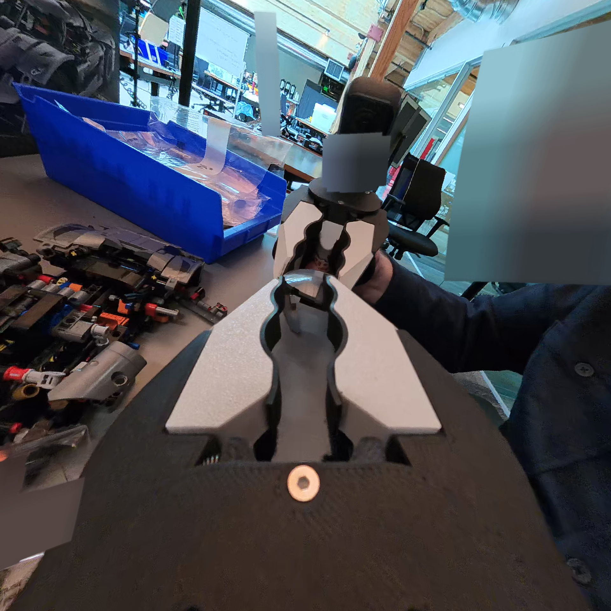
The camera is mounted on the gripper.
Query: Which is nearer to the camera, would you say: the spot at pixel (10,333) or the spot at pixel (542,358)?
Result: spot at pixel (10,333)
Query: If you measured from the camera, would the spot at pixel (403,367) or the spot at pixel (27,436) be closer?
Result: spot at pixel (403,367)
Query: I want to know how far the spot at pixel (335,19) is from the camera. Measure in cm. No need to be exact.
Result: 473
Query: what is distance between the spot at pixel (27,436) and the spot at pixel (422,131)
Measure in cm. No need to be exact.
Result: 200
